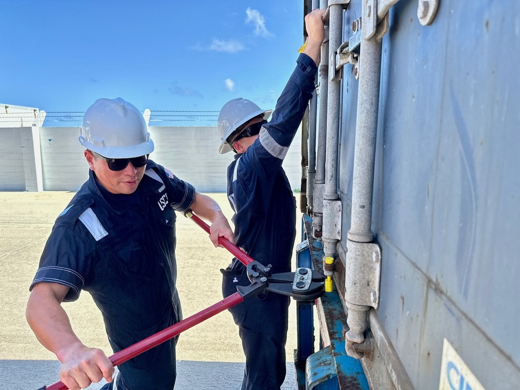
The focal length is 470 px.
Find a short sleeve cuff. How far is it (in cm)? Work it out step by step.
Position in the image: (60, 280)
Edges: (36, 272), (82, 287)
Size in the image = √((82 - 36)² + (287 - 272)²) = 48 px
True size ≈ 13.2 cm
Distance = focal length × true size / size in the image = 470 × 13.2 / 48 = 129.2 cm
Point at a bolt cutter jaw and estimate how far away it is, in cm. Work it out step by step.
Position in the image: (283, 283)
Edges: (237, 287), (323, 286)
Size in the image = √((323 - 237)² + (287 - 286)²) = 86 px
True size ≈ 24.0 cm
Distance = focal length × true size / size in the image = 470 × 24.0 / 86 = 131.2 cm
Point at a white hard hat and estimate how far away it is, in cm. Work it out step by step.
Position in the image: (115, 129)
Edges: (83, 116), (153, 145)
Size in the image = √((153 - 83)² + (145 - 116)²) = 76 px
True size ≈ 24.6 cm
Distance = focal length × true size / size in the image = 470 × 24.6 / 76 = 152.1 cm
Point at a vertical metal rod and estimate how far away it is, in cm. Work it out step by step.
Position in the image: (366, 139)
Edges: (360, 241), (366, 2)
Size in the image = √((366 - 360)² + (241 - 2)²) = 239 px
True size ≈ 44.4 cm
Distance = focal length × true size / size in the image = 470 × 44.4 / 239 = 87.3 cm
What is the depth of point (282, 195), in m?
1.635
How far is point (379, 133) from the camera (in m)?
0.891
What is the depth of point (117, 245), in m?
1.452
